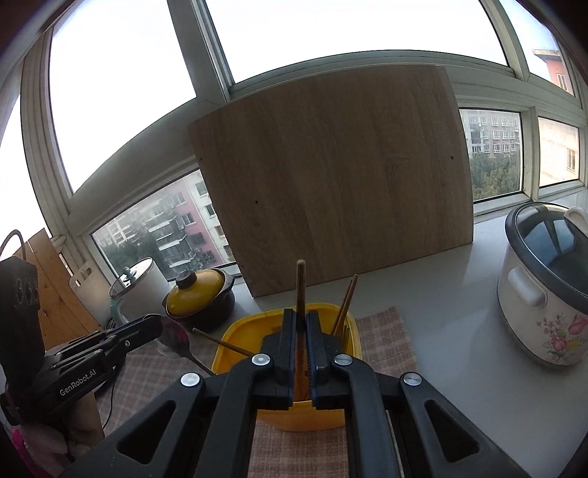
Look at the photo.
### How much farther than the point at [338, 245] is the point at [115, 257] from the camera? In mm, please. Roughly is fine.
196

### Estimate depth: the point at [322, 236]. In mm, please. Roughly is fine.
443

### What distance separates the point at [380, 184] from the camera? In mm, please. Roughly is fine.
390

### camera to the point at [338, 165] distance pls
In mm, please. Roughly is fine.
382

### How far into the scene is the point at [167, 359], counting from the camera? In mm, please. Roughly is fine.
406

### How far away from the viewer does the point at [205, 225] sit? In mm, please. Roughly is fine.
587

